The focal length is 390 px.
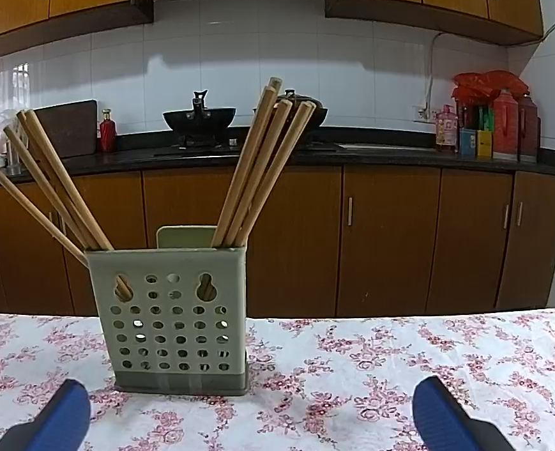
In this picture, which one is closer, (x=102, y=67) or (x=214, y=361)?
(x=214, y=361)

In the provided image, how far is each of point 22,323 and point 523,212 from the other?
187.3 cm

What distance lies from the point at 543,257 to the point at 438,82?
1.087 meters

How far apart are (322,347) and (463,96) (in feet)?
6.393

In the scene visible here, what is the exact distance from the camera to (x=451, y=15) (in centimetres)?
161.3

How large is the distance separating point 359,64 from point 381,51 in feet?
0.513

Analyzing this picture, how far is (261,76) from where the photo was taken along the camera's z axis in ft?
6.346

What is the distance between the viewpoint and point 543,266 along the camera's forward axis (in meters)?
1.640

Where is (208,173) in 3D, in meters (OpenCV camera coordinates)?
(-0.258, -0.199, 1.463)

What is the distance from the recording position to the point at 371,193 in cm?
151.9

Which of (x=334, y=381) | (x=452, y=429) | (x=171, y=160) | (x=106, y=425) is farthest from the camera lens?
(x=171, y=160)

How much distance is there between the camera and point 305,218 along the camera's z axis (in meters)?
1.528

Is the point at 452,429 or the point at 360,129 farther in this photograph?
the point at 360,129

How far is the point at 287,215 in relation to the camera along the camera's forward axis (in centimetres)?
152.0

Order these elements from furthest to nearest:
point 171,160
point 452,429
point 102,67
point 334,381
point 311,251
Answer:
point 102,67 → point 311,251 → point 171,160 → point 334,381 → point 452,429

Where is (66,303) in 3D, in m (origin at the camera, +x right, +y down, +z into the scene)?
(-0.940, 0.326, 1.543)

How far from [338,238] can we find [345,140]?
702 mm

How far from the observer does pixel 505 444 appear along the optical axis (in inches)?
2.78

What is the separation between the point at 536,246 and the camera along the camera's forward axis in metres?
1.609

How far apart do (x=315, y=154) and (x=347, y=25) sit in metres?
0.940

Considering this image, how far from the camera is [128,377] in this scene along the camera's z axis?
0.333 metres

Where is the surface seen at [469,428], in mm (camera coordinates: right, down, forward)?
(48, 48, 78)
